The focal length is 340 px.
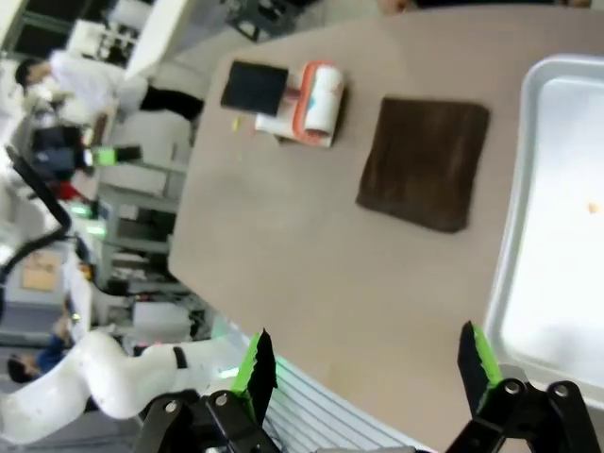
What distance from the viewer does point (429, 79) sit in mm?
406

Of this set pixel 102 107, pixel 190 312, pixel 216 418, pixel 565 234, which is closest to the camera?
pixel 216 418

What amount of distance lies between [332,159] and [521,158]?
0.280 metres

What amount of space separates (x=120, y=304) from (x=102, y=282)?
0.293 metres

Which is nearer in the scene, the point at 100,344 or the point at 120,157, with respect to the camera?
the point at 120,157

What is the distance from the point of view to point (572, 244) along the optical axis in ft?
0.880

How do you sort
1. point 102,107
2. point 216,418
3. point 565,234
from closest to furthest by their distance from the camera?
point 216,418 < point 565,234 < point 102,107

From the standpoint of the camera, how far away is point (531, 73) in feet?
0.938

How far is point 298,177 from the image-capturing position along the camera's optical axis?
1.818 ft

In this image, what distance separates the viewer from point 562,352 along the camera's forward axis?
259 millimetres

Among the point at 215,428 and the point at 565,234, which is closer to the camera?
the point at 215,428

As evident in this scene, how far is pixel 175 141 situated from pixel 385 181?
2.599m

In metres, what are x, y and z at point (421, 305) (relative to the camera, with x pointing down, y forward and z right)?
(0.081, 0.384, 0.146)

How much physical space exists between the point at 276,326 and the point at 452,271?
30.0cm

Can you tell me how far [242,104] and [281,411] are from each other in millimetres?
619

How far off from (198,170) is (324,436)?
0.660 meters

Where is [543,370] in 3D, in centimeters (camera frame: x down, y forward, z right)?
(13.6, 27.0, 25.1)

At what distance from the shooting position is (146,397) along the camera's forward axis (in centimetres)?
57.3

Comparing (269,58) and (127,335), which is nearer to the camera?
(269,58)

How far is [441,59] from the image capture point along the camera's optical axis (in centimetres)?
39.5

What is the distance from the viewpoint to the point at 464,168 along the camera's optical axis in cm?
35.8

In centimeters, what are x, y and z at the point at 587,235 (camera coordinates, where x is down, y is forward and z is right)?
(-0.1, 25.7, 29.0)

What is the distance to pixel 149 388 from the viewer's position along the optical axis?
0.586 metres
